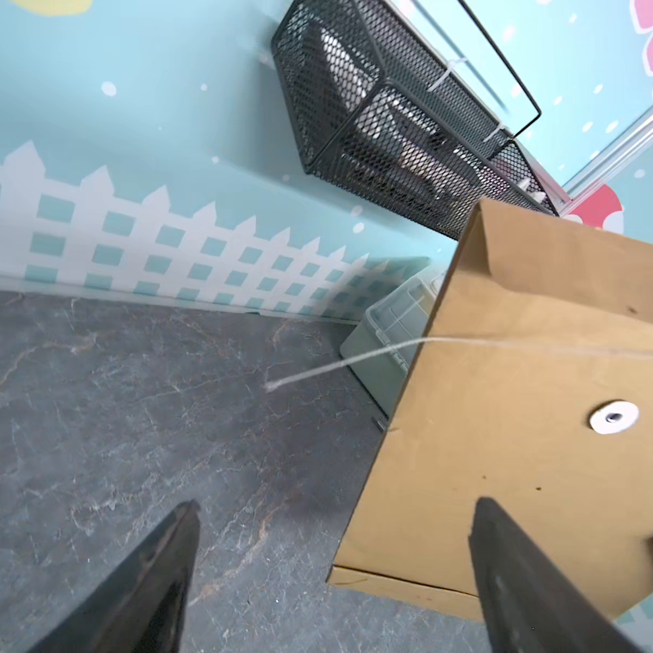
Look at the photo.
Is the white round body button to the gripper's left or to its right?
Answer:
The white round body button lies to the gripper's right.
